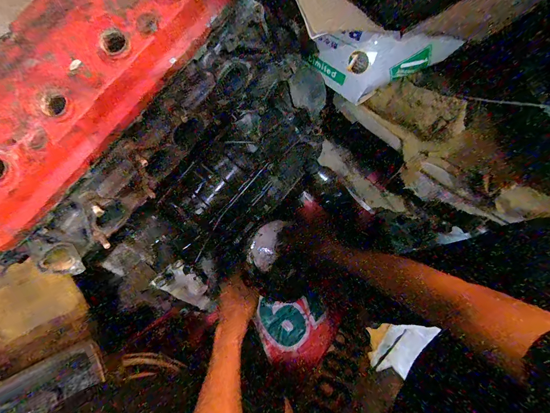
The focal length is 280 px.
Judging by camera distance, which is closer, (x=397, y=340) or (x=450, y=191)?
(x=450, y=191)

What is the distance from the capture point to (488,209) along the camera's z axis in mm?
553

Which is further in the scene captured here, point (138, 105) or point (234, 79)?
point (234, 79)

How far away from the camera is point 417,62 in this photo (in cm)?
48.0

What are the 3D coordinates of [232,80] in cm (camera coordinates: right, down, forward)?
(-6.5, -19.0, 42.6)

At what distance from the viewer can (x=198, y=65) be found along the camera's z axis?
37.5 cm

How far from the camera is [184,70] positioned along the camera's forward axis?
366 millimetres

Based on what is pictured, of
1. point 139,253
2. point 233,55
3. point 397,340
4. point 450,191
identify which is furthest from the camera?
point 397,340

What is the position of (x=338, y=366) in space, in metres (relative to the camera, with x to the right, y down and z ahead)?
(0.151, 0.378, 0.668)

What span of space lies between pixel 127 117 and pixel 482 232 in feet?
2.279

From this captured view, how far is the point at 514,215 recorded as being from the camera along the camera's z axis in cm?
52.2

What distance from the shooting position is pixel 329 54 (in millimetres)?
507

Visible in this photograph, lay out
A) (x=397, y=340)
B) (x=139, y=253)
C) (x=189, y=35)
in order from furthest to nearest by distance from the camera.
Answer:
(x=397, y=340), (x=139, y=253), (x=189, y=35)

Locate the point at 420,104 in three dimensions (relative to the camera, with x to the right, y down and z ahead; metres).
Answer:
(0.268, -0.187, 0.520)

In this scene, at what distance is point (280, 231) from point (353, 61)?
42.7cm

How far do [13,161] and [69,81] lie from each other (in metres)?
0.107

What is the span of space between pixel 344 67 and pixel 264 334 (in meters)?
0.624

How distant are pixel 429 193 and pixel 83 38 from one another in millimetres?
672

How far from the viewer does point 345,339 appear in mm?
687

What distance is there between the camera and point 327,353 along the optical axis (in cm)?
68.3

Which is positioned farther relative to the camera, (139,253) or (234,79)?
(139,253)

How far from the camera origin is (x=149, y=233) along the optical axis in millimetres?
486

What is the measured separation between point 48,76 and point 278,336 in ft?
2.183
